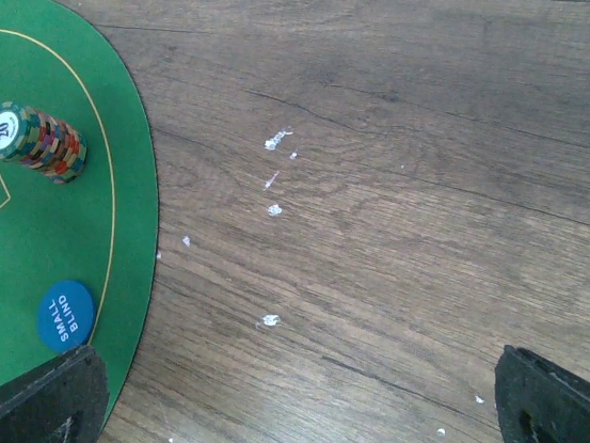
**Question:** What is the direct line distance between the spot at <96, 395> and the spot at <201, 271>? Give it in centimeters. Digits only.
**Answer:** 17.8

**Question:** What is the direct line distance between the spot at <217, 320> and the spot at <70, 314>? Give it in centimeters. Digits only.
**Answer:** 10.9

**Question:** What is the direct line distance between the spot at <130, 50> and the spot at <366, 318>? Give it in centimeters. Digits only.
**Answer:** 26.7

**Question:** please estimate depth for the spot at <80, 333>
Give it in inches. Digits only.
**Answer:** 11.0

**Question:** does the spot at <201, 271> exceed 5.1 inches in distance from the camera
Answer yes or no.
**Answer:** yes

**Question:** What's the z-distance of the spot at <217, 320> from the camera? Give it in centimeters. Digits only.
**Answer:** 25.8

